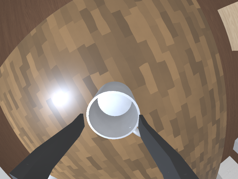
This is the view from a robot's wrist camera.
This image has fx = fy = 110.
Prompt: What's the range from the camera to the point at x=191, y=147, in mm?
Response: About 257 millimeters.

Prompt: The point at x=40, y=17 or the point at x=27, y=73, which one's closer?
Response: The point at x=27, y=73.

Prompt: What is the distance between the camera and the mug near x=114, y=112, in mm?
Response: About 224 millimeters.

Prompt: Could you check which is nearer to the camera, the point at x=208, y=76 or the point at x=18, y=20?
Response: The point at x=208, y=76.

